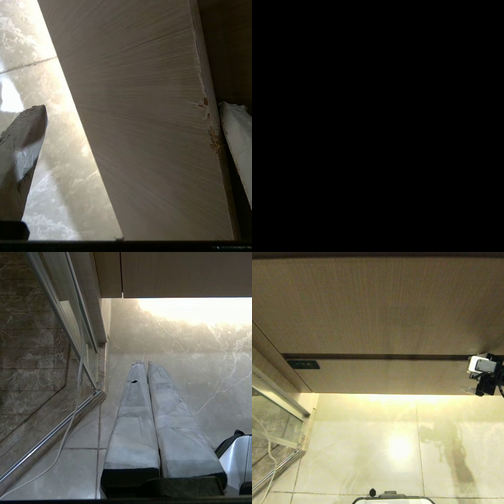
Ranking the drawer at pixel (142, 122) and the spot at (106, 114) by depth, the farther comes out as the spot at (106, 114).
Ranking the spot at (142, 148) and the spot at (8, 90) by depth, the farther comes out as the spot at (8, 90).
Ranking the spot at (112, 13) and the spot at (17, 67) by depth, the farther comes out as the spot at (17, 67).
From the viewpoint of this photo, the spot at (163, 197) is twenty centimetres away.
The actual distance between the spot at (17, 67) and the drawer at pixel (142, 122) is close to forty-two centimetres.
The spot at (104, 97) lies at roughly twenty-one centimetres from the camera.
